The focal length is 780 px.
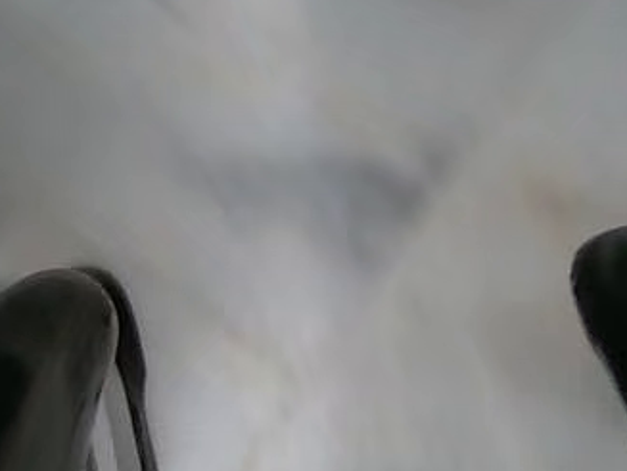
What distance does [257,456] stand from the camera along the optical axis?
2.009 ft

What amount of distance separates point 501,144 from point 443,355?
0.580 ft

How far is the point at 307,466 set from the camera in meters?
0.621

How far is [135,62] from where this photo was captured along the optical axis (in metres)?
0.594

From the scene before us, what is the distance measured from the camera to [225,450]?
60.7 cm

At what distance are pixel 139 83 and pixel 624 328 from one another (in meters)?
0.544

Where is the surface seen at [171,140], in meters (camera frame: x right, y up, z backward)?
(-0.110, 0.073, -0.599)

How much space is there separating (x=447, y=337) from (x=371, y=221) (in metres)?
0.115

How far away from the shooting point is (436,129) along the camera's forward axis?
0.639m

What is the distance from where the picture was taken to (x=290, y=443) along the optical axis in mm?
618

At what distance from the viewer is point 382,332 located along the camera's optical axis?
0.632 meters

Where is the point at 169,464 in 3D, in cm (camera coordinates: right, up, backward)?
(-11.4, -18.3, -59.8)

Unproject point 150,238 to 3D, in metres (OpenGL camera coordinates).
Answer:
(-0.127, -0.003, -0.596)

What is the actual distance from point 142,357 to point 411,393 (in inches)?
8.67

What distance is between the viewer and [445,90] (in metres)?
0.641

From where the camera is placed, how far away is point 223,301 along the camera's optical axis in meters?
0.607

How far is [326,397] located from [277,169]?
0.187 metres

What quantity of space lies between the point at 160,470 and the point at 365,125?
1.051 feet
